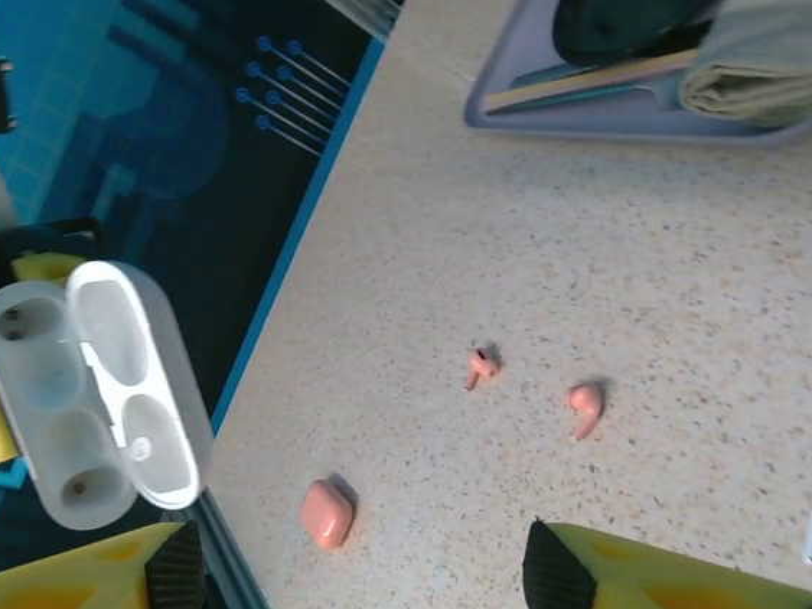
Would you need to subtract from the towel at (750, 71)'s x-coordinate to reach the centre's x? yes
Measured horizontally, which side edge of the photo is a shorter distance from the white charging case at (87, 360): left or right? left
In a horizontally flipped print of this photo, which half, right or left, should you tell a friend to check for the part of the towel at (750, 71)? left
With columns numbered from the right edge, is the column shift that would bring the tray at (632, 117) to the centre negative or positive? positive
